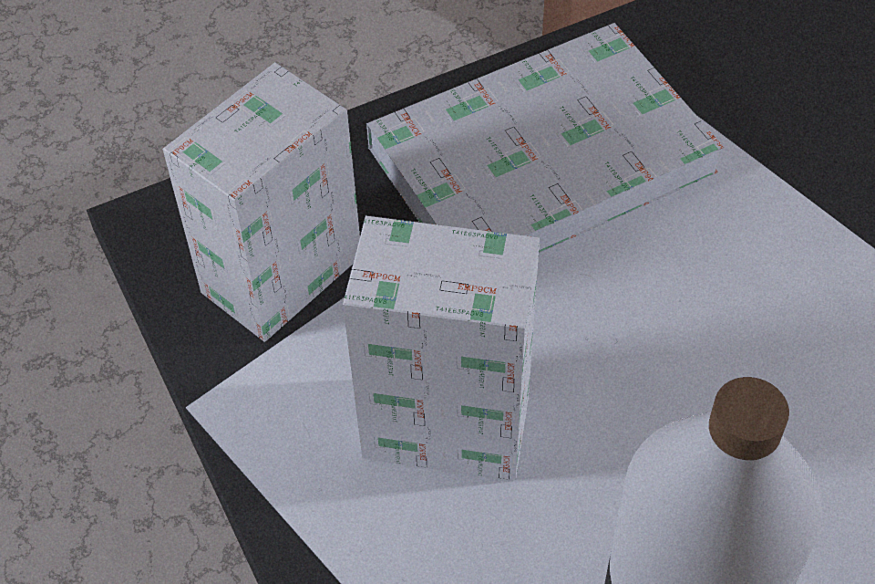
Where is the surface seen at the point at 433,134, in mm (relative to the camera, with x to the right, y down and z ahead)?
(-3, -116, 1026)

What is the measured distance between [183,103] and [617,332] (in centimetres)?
156.9

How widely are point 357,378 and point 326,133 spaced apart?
0.525ft

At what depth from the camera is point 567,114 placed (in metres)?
1.035

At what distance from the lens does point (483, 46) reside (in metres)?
2.446

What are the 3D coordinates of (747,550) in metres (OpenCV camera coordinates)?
(0.131, 0.109, 0.589)

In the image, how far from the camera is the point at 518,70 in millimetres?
1062

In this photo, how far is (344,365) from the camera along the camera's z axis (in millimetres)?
944

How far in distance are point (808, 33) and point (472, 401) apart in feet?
1.620

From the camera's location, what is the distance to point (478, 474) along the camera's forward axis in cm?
89.2

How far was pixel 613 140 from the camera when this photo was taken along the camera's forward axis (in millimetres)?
1019

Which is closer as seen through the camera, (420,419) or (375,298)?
(375,298)

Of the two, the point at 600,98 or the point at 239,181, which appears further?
the point at 600,98

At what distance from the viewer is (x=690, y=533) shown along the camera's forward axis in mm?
592

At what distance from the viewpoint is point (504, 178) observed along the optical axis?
3.281 ft

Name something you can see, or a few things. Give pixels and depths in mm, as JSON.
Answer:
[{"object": "book", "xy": [547, 143], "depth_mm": 1019}]

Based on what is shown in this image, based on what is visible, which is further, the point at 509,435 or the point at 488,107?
the point at 488,107

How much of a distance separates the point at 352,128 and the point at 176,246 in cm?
16.8
